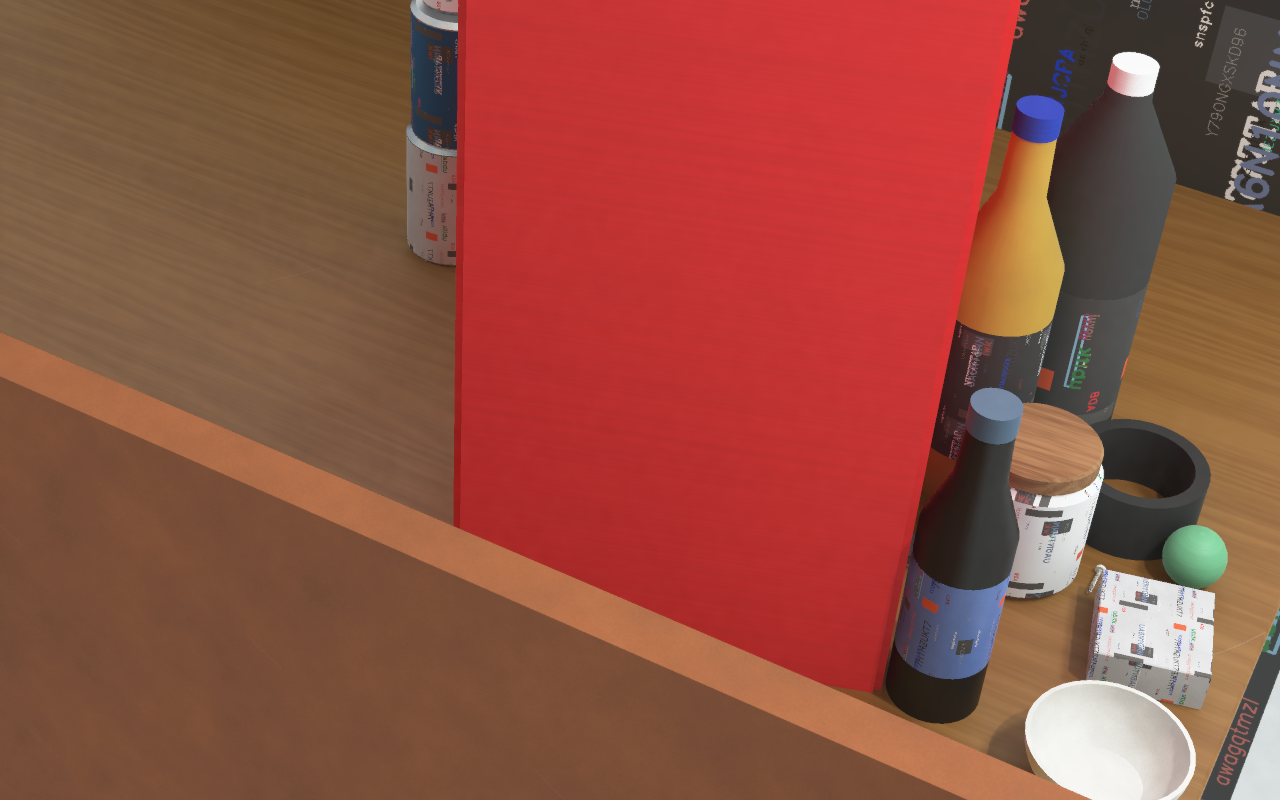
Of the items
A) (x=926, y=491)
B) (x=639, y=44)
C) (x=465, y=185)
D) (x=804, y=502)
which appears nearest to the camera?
(x=639, y=44)

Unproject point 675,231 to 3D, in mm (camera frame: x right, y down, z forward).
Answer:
(19, -91, 1064)

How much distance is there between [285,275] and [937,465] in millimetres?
540

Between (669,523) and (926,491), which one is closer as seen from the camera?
(669,523)

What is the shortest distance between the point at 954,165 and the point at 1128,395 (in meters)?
0.557

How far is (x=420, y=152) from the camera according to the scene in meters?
1.527

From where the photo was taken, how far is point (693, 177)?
104.2cm

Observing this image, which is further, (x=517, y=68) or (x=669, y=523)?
(x=669, y=523)

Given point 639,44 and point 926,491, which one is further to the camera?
point 926,491

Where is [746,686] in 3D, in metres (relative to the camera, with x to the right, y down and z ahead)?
(0.033, 0.090, 0.619)

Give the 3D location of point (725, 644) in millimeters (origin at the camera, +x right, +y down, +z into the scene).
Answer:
(27, 78, 633)

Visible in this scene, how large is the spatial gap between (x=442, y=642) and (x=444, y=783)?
0.071m

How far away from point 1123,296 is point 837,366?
327 millimetres

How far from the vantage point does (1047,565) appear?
130.2cm

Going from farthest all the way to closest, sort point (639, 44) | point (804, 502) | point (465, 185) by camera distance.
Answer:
point (804, 502) → point (465, 185) → point (639, 44)

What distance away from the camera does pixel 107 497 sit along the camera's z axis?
72.3 cm

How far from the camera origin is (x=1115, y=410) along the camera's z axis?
1.497 metres

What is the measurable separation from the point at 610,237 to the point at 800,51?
15.5 centimetres

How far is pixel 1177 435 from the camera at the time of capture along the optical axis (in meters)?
1.399

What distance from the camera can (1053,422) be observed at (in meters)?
1.306

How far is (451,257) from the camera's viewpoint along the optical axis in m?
1.577

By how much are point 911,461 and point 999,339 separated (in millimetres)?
207

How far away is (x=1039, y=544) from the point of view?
4.229 feet
